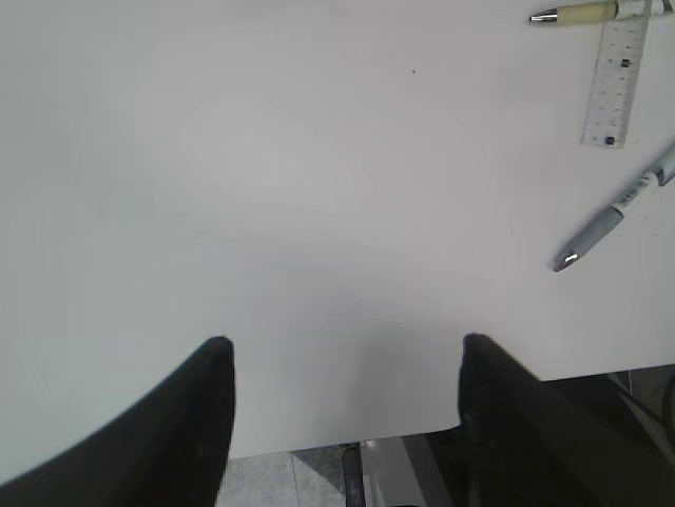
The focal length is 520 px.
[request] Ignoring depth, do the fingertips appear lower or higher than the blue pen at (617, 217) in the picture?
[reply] lower
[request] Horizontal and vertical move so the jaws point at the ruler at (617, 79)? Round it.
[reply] right: 7 inches, then up: 2 inches
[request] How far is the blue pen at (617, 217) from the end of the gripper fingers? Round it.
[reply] 11 inches
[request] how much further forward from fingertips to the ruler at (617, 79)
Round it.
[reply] 10 inches
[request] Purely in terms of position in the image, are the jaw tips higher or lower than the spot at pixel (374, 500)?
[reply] higher
